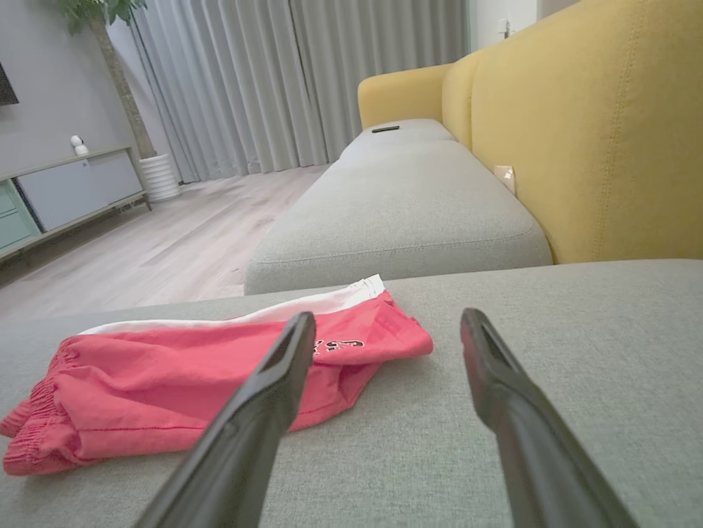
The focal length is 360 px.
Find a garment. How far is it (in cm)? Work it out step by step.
Location: (130, 394)
Edges: (13, 410), (429, 336)
Apparent size = sqrt((429 - 13)^2 + (410 - 336)^2) = 423 px
Real size ≈ 30.1 cm
Distance = focal length * real size / apparent size = 360 * 30.1 / 423 = 25.6 cm
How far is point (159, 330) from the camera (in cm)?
31.2
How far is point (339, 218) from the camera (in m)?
0.707
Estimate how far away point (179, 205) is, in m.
2.851
